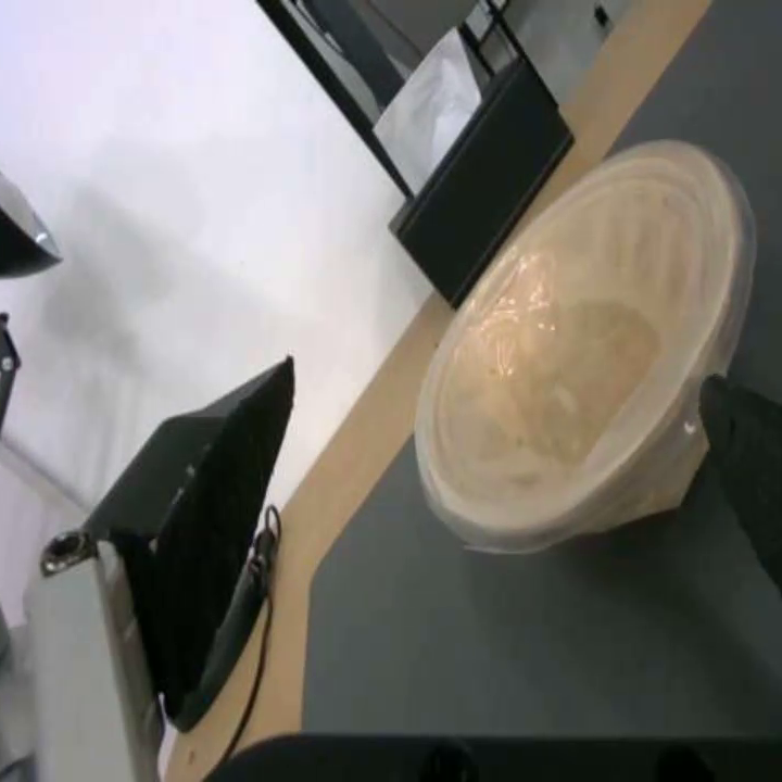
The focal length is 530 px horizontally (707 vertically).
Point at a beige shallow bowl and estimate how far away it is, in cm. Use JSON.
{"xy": [558, 430], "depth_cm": 23.9}
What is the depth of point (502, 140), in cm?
56.5
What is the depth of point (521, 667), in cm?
23.5
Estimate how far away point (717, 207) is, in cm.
16.8
